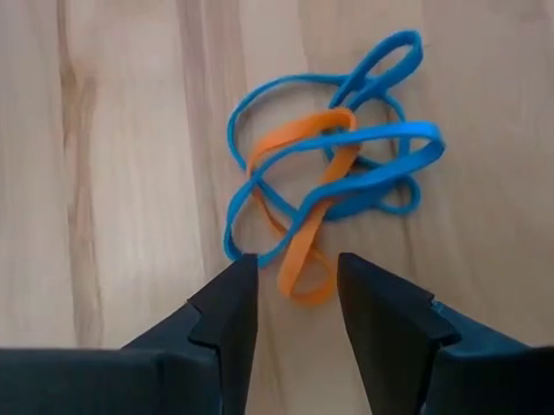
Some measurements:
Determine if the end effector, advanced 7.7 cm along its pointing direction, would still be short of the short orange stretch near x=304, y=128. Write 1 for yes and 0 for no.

0

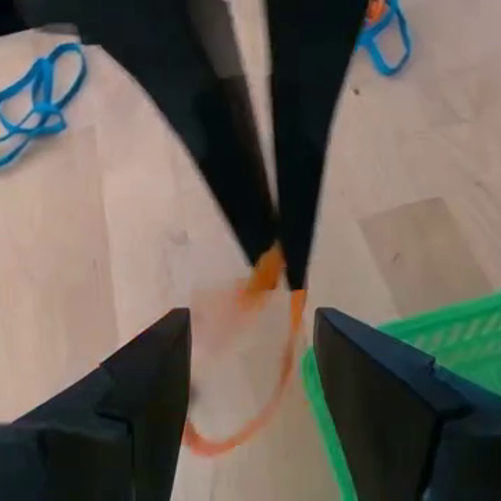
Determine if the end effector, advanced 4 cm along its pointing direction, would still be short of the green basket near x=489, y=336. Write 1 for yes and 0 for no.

1

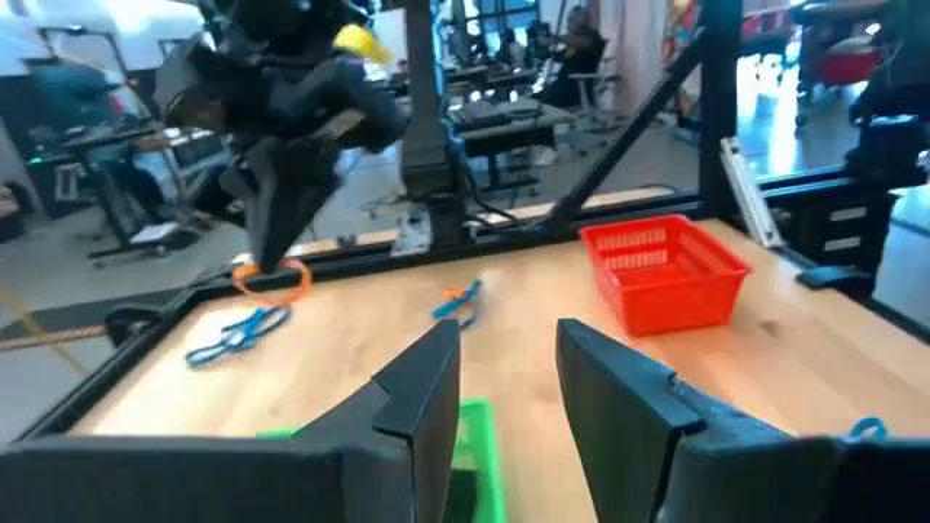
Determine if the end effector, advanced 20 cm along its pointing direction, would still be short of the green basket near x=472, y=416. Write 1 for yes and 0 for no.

0

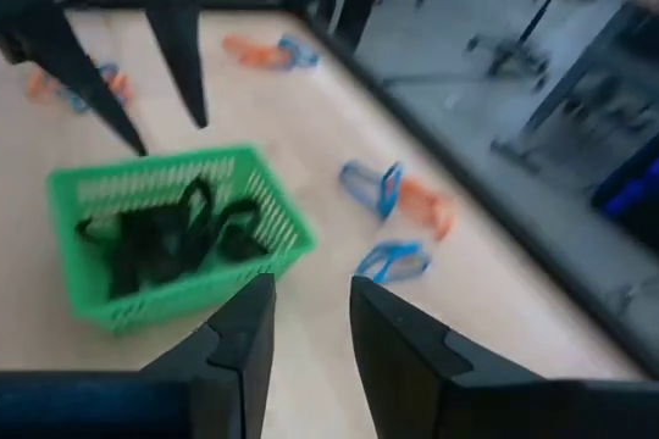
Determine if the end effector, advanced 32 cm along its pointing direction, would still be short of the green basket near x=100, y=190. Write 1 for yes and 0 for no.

0

